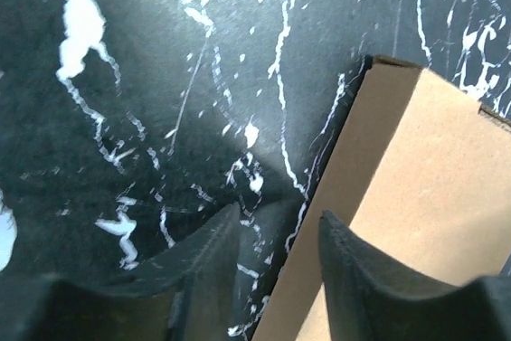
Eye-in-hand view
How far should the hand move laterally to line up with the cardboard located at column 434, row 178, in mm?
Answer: 68 mm to the right.
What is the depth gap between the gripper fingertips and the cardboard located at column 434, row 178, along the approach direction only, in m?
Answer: Approx. 0.015 m.
